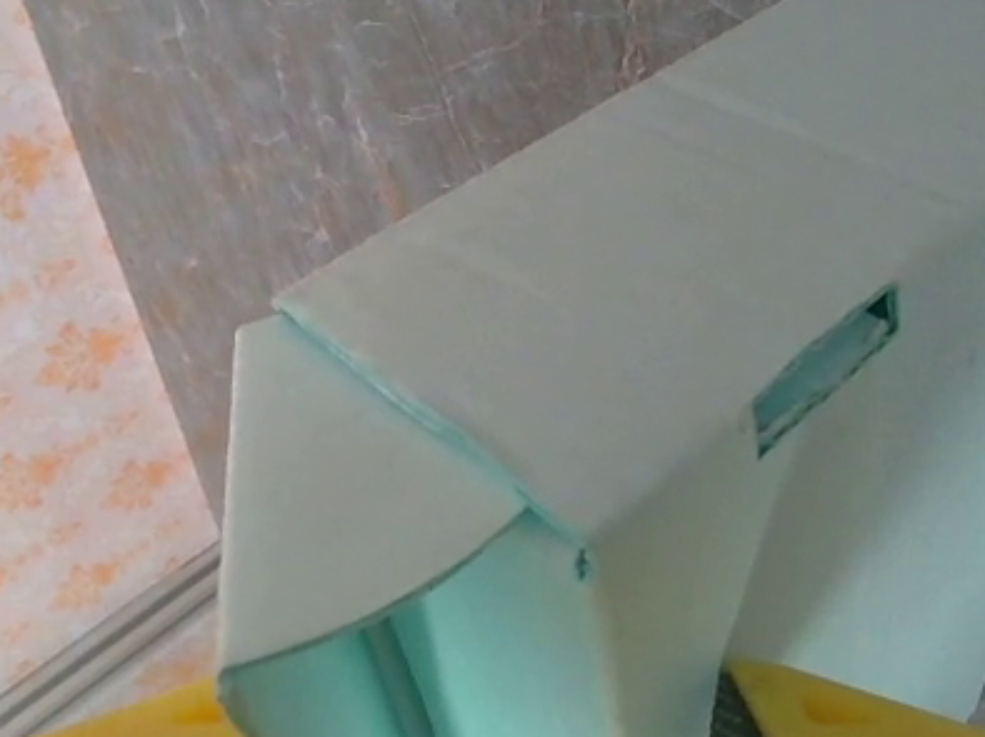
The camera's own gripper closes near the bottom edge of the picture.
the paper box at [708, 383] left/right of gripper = right
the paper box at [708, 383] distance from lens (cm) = 7.5
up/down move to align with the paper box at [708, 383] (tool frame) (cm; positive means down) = -3.7
